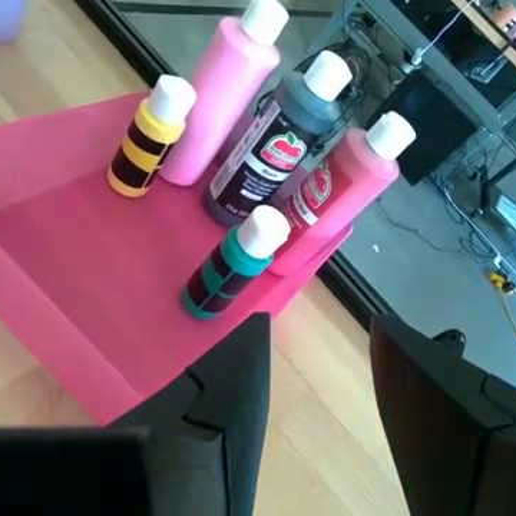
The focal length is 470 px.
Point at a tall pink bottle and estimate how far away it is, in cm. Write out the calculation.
Pixel: (241, 58)
Edges: (194, 76), (248, 104)
Apparent size = sqrt((248 - 194)**2 + (104 - 76)**2) = 61 px
Real size ~ 4.4 cm
Distance from the camera = focal length * real size / apparent size = 470 * 4.4 / 61 = 33.9 cm
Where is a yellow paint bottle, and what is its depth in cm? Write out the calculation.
Pixel: (158, 123)
Edges: (129, 125), (170, 145)
Apparent size = sqrt((170 - 129)**2 + (145 - 125)**2) = 46 px
Real size ~ 3.1 cm
Distance from the camera = focal length * real size / apparent size = 470 * 3.1 / 46 = 31.7 cm
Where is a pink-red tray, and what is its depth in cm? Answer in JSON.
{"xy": [75, 257], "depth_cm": 31.1}
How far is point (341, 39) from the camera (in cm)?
307.1
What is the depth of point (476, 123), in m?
2.54
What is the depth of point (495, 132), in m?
2.67
